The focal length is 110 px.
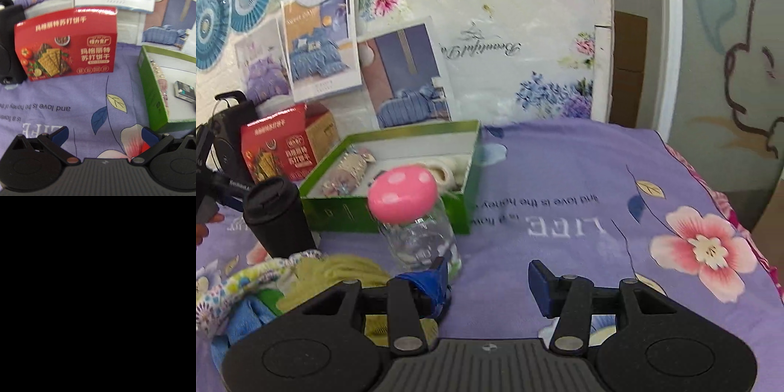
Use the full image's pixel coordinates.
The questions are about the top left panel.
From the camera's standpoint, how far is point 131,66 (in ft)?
0.961

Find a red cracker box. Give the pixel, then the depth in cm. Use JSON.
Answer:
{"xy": [66, 43], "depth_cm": 20.5}

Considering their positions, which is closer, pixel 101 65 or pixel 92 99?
pixel 92 99

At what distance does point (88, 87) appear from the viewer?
0.831ft

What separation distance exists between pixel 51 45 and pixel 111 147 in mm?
230

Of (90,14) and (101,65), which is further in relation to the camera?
(101,65)

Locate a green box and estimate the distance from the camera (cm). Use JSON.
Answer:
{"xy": [152, 96], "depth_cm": 20.0}

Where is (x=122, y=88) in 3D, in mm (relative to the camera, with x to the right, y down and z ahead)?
(56, -21, 251)

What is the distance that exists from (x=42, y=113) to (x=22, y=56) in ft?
0.469

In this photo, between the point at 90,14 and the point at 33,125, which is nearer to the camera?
the point at 90,14

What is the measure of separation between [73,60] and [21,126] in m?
0.187

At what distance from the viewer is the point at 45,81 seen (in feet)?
0.867

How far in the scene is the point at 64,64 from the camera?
247mm

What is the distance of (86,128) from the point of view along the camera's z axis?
0.199 metres

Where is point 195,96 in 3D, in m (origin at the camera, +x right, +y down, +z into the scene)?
(0.293, -0.005, 0.242)

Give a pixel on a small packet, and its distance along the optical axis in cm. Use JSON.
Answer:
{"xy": [184, 91], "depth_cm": 22.6}

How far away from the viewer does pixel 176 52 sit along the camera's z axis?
25.0cm

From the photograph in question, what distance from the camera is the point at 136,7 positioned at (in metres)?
0.212

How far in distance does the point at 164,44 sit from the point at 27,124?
0.473 m

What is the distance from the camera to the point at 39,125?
0.199 meters
